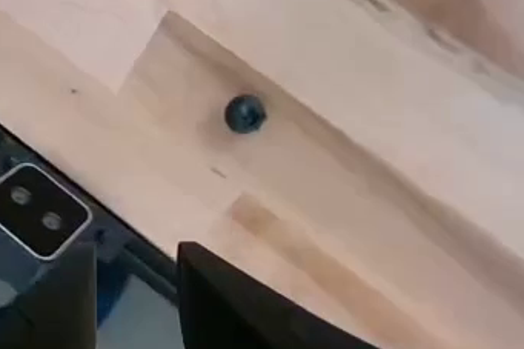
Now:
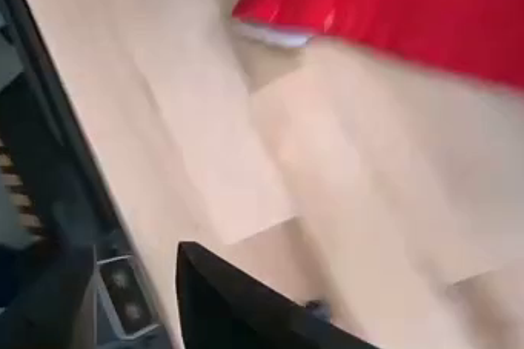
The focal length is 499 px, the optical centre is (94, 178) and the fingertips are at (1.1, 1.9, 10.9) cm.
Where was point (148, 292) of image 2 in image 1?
[69, 189]
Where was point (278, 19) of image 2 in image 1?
out of view
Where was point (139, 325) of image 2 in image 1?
[63, 233]
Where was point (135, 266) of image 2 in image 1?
[45, 170]
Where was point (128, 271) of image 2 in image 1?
[29, 182]
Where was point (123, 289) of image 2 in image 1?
[26, 206]
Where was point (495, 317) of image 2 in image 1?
out of view
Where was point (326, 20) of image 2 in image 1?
out of view
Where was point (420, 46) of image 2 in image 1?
out of view
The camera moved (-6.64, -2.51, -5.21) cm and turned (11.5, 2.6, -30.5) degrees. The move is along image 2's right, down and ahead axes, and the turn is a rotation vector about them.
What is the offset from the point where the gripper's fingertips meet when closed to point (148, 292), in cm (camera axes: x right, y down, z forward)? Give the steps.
Match in image 1: (69, 189)
Lens distortion: small
Without the rotation = (69, 189) rotated by (-11.5, -2.6, 30.5) degrees = (18, 266)
Parallax in x = 18 − 148 = -130 px
Pixels from centre = 18 − 94 = -76 px
Depth = (focal length × move right − pixels from centre × move ahead) / parallax = (499 × (-6.64) − (-76) × (-5.21)) / (-130) = (-3313.36 − 395.96) / (-130) = -3709.32 / (-130) = 28.5 cm
Right of the camera = (x − centre x) × depth / focal length = (148 − 94) × 28.5 / 499 = 3.1 cm
Down from the camera = (y − centre y) × depth / focal length = (292 − 178) × 28.5 / 499 = 6.5 cm
From the fingertips = (right, down, depth) − fingertips = (3.1, 6.5, 28.5) − (1.1, 1.9, 10.9) = (2.0, 4.6, 17.6) cm
Between the fingers? no
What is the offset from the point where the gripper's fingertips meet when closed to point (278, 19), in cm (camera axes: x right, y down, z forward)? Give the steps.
Match in image 1: out of view, so can't triangulate
Depth by eye ≈ 25.6 cm
Right of the camera = (x − centre x) × depth / focal length = (278 − 94) × 25.6 / 499 = 9.4 cm
Down from the camera = (y − centre y) × depth / focal length = (19 − 178) × 25.6 / 499 = -8.2 cm
From the fingertips = (right, down, depth) − fingertips = (9.4, -8.2, 25.6) − (1.1, 1.9, 10.9) = (8.3, -10.1, 14.7) cm
Between the fingers? no
